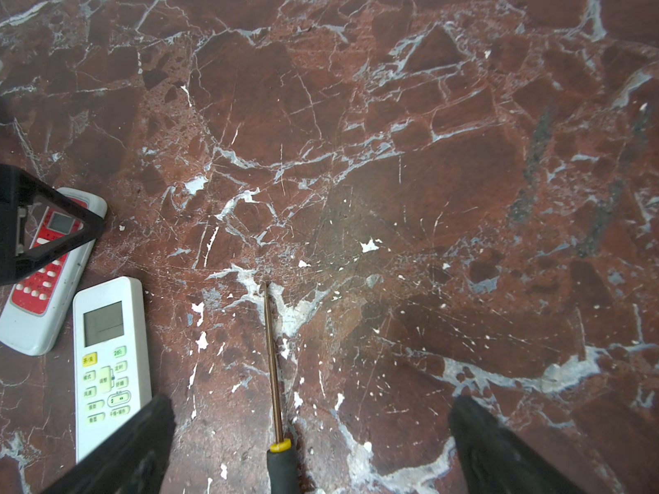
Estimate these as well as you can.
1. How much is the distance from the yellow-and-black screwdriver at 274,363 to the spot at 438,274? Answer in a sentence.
Going straight from the yellow-and-black screwdriver at 274,363 to the spot at 438,274 covers 4.9 inches.
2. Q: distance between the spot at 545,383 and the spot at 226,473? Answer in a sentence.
The straight-line distance between the spot at 545,383 and the spot at 226,473 is 8.2 inches.
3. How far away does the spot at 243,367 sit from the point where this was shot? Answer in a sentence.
Seen from the camera, the spot at 243,367 lies at a depth of 7.8 inches.
